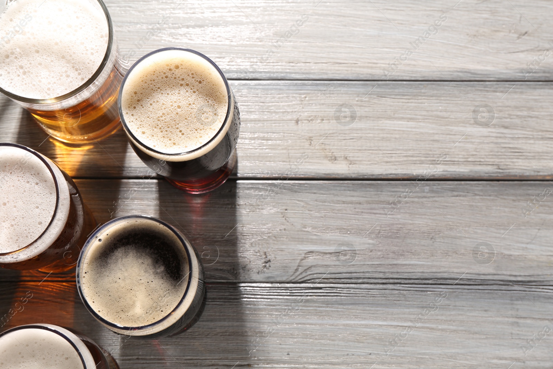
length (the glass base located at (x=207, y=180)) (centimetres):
5.4
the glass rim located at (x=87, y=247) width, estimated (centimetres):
8.5
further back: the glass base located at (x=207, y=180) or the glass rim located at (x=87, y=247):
glass base
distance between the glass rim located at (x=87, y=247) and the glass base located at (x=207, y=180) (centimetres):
12.0
